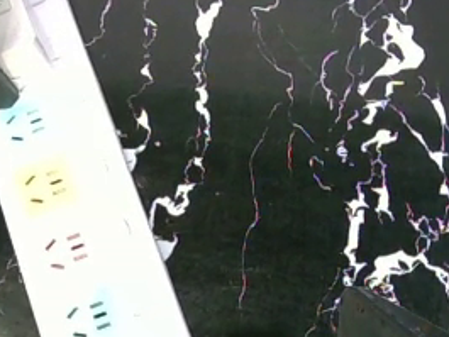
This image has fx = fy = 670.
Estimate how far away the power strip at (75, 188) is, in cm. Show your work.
True size: about 7.7 cm
Endpoints: (5, 214), (128, 169)
Size in the image = sqrt((128 - 5)^2 + (214 - 169)^2) = 131 px
Depth = focal length * true size / size in the image = 670 * 7.7 / 131 = 39.4 cm
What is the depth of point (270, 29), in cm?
43.2
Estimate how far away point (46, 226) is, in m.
0.386
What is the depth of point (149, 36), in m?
0.441
